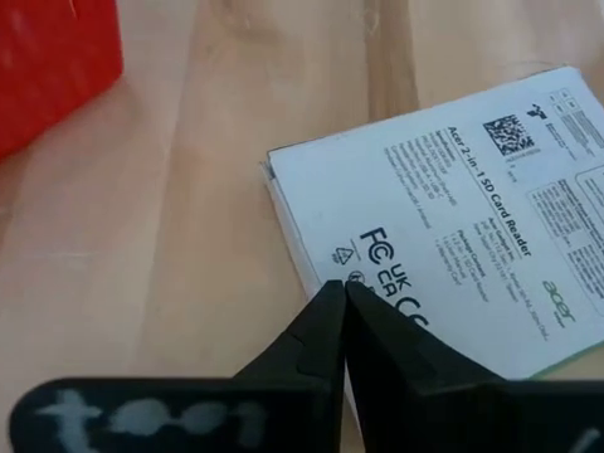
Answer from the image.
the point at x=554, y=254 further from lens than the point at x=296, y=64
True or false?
false
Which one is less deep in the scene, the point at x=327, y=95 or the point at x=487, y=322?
point at x=487, y=322
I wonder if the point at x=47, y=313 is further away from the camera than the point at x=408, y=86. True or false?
false
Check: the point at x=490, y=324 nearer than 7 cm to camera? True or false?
false
